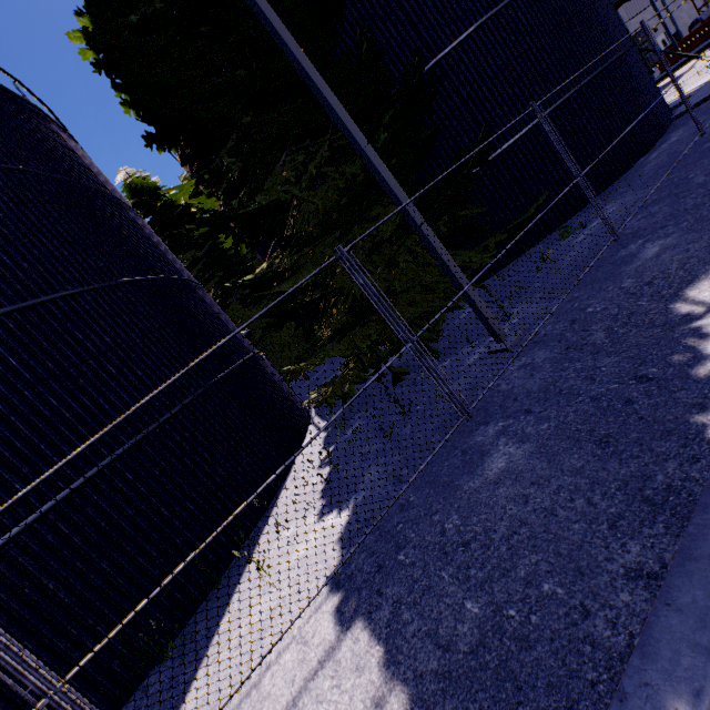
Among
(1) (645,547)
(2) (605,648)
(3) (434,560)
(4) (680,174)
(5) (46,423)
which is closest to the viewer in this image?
(2) (605,648)

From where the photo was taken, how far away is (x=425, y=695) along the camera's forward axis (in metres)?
2.79

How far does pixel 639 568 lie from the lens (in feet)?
8.70

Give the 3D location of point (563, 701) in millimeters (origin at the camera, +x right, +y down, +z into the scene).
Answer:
(1368, 2279, 2334)

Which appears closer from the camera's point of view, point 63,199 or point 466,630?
point 466,630

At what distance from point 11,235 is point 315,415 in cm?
871

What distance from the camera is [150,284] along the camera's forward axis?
9.06m

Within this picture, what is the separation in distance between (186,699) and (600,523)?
17.1ft

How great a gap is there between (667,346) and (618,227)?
4.19 metres

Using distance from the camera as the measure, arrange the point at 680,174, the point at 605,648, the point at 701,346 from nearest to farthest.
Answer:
1. the point at 605,648
2. the point at 701,346
3. the point at 680,174

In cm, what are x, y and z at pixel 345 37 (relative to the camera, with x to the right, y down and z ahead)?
(-27, -913, 1020)

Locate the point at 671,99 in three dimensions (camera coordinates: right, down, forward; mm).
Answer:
(13850, -11182, 15523)

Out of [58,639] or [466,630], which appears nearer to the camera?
[466,630]

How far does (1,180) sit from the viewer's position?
24.0 ft

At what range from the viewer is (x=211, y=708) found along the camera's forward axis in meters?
3.98

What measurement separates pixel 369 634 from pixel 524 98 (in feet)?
43.4

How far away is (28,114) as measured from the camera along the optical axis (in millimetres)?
9406

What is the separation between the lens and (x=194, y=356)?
8.73 m

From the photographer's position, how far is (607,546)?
2.91 metres

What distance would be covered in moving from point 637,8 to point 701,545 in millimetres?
46960

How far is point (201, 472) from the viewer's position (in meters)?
7.25

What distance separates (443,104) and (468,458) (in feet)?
34.5

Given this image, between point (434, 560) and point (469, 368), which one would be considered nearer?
point (434, 560)
